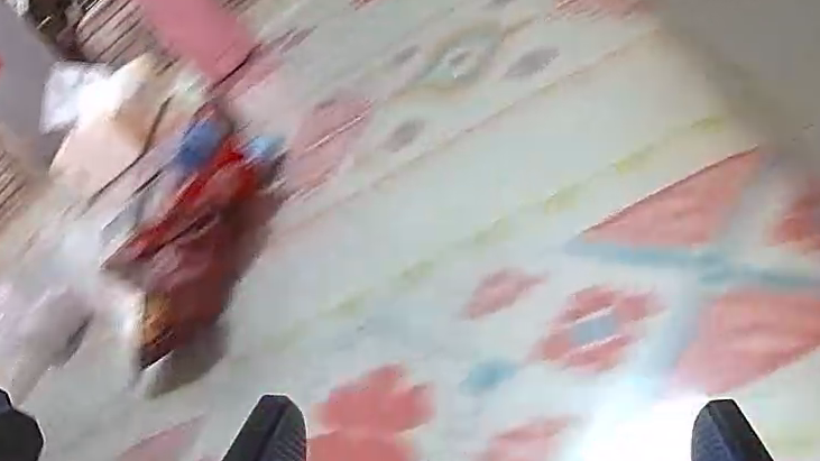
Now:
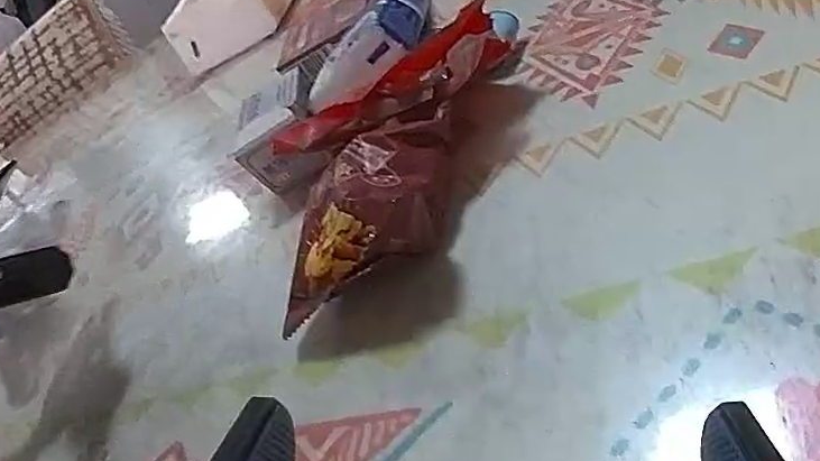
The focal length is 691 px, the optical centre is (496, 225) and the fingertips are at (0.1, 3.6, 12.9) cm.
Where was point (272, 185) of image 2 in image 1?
[132, 281]
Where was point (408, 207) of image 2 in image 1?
[192, 290]
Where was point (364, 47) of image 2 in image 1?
[172, 179]
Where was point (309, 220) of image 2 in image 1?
[143, 304]
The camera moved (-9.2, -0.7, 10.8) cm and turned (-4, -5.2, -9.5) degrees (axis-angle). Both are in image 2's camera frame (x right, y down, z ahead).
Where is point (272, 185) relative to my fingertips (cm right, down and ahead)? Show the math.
In image 1: (132, 281)
Lens distortion: too large to triangulate
Estimated depth ≈ 29.9 cm
Right of the camera ≈ -10.1 cm
Down from the camera ≈ -1.8 cm
From the fingertips = (right, down, depth) - fingertips = (-10.1, -1.8, 29.9) - (0.1, 3.6, 12.9) = (-10.2, -5.4, 17.0) cm
Between the fingers? no
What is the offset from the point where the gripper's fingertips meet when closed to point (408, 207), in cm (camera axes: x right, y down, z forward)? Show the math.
In image 1: (192, 290)
Lens distortion: too large to triangulate
Estimated depth ≈ 21.2 cm
Right of the camera = (x - centre x) * depth / focal length = (408 - 496) * 21.2 / 691 = -2.7 cm
Down from the camera = (y - centre y) * depth / focal length = (207 - 225) * 21.2 / 691 = -0.6 cm
From the fingertips = (right, down, depth) - fingertips = (-2.7, -0.6, 21.2) - (0.1, 3.6, 12.9) = (-2.8, -4.2, 8.3) cm
Between the fingers? no
